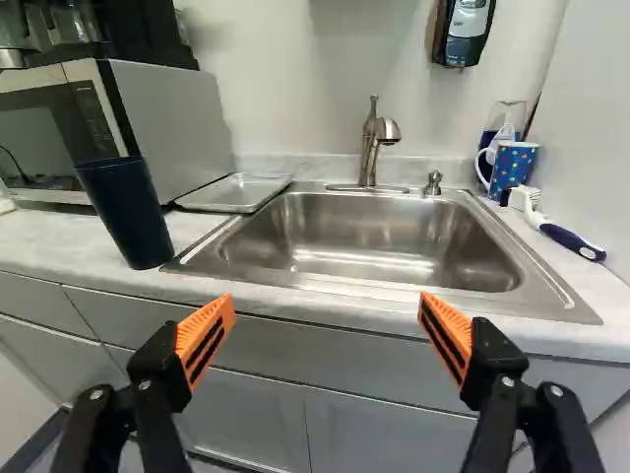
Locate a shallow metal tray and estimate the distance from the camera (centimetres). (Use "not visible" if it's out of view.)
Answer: (233, 192), 73.4 cm
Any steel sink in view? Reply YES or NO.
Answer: YES.
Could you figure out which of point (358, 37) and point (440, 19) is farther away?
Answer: Point (358, 37).
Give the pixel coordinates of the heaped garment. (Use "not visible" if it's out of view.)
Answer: not visible
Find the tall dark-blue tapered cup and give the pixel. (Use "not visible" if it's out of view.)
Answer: (128, 216)
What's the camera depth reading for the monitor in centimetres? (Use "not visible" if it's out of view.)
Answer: not visible
